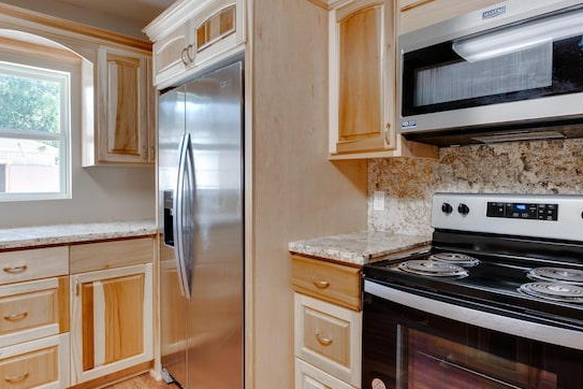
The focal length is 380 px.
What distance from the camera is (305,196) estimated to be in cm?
183

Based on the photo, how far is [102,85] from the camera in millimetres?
2529

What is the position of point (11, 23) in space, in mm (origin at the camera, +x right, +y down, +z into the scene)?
(-1646, -1007, 2214)

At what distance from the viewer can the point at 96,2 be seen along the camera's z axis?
2636 millimetres

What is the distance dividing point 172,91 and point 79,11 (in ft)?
4.18

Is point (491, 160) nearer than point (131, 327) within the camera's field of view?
Yes

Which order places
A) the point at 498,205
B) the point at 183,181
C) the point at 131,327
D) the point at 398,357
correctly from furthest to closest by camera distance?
1. the point at 131,327
2. the point at 183,181
3. the point at 498,205
4. the point at 398,357

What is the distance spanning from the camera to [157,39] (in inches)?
93.9

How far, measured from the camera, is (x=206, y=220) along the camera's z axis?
6.13 ft

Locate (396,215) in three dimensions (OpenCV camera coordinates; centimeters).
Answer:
(58, 11, 205)

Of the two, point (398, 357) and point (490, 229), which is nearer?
point (398, 357)

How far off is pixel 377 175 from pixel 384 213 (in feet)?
0.71

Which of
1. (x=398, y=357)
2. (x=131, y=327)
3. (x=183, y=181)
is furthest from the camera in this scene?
(x=131, y=327)

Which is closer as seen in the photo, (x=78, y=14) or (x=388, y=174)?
(x=388, y=174)

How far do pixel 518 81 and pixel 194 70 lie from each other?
4.96 feet

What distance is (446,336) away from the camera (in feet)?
3.92

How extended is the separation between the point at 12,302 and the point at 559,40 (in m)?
2.62

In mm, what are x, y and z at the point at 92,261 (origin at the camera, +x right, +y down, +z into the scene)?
(-1143, 385, 2189)

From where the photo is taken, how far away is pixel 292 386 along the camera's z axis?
5.99 feet

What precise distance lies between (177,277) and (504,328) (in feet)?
5.39

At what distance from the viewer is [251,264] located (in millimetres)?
1643

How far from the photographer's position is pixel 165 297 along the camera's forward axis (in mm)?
2306

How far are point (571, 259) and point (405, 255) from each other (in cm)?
60
